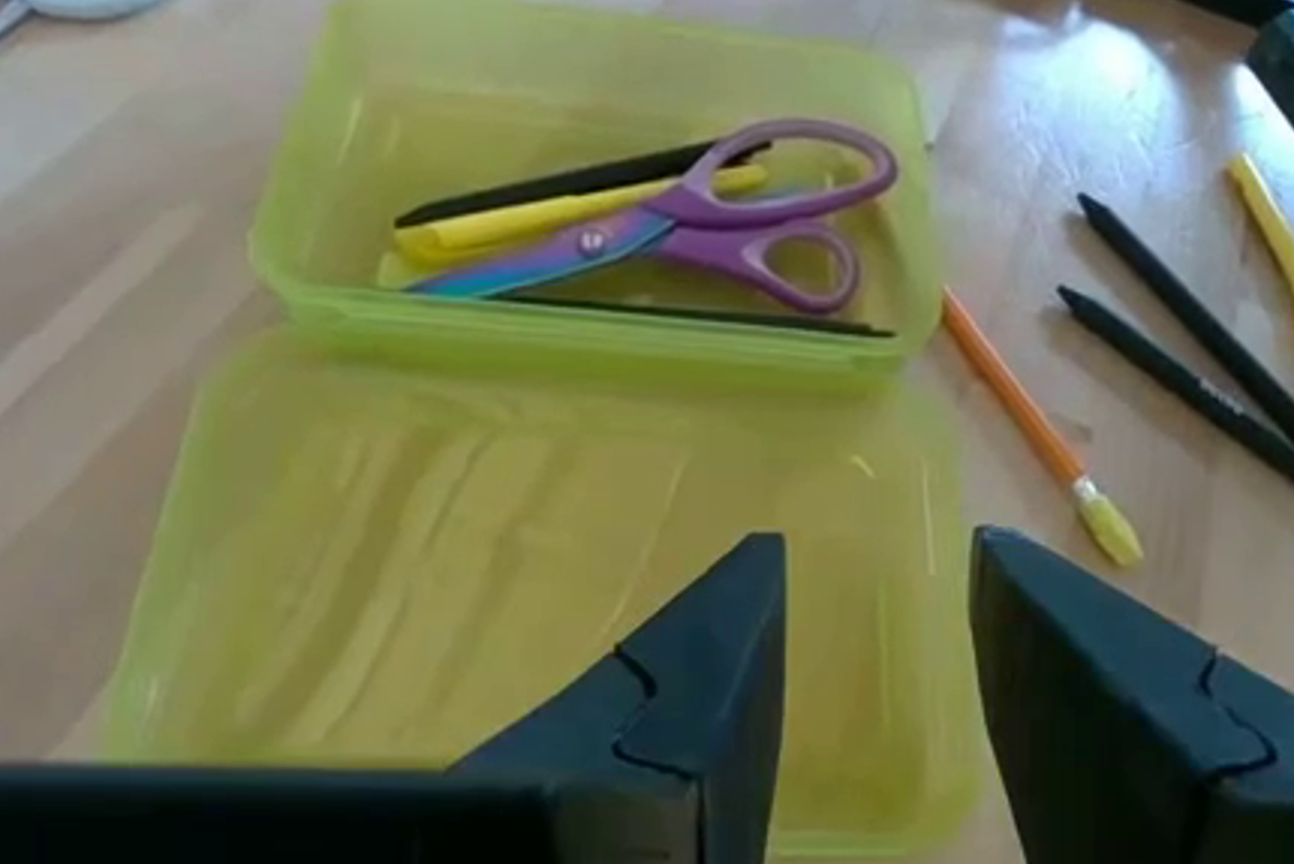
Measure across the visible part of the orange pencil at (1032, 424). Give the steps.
Physical size: about 11.5 cm
Edge pixels: (945, 306), (1133, 560)
Size in pixels = sqrt((1133 - 945)^2 + (560 - 306)^2) = 316 px
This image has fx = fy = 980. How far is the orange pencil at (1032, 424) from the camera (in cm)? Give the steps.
Depth = focal length * physical size / size in pixels = 980 * 11.5 / 316 = 35.7 cm
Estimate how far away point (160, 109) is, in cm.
36.6
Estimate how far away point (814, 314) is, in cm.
35.3
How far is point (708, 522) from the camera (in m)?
0.31
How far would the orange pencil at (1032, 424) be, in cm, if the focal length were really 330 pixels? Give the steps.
Depth = focal length * physical size / size in pixels = 330 * 11.5 / 316 = 12.0 cm
